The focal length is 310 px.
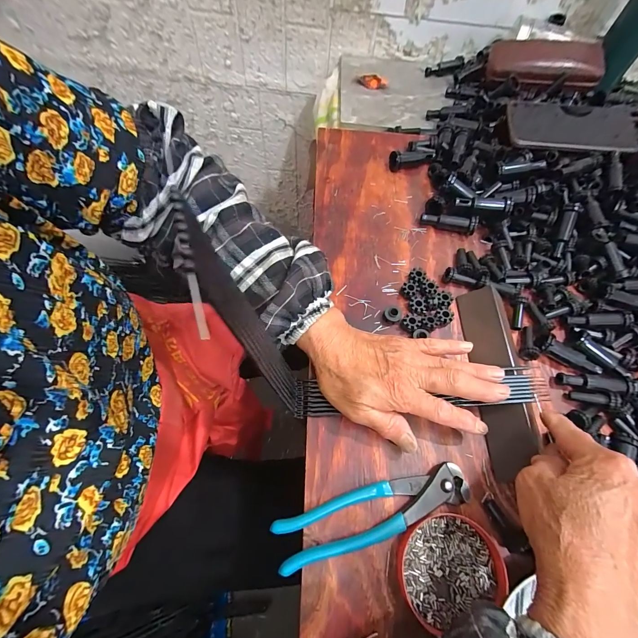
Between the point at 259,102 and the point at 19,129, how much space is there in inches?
24.73

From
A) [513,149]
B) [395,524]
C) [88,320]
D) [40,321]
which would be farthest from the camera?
[513,149]

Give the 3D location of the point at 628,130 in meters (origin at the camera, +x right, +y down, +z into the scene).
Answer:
(0.452, -0.272, 0.455)

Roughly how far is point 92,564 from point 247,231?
0.242m

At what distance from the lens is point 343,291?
34.8 centimetres

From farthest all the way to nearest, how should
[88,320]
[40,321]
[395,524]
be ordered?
[395,524]
[88,320]
[40,321]

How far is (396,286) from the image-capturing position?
14.00 inches

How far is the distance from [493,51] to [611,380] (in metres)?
0.508

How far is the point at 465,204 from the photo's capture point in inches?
15.15

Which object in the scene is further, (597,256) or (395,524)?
(597,256)

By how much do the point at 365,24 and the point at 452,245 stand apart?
1.501ft

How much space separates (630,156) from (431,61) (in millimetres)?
387

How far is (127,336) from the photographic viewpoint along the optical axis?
9.69 inches

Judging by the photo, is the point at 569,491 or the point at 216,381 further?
the point at 216,381

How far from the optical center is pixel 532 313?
34.0 cm

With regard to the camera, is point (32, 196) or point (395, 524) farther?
point (395, 524)

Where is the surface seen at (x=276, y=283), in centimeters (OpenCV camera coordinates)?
(-3.5, -2.9, 26.5)

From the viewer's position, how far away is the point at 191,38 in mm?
589

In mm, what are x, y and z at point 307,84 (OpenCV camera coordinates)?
(-21, -465, 649)

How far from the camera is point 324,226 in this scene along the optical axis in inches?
15.55

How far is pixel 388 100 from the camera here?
543 mm

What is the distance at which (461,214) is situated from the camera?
39.0 cm

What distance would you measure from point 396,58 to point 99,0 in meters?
0.507
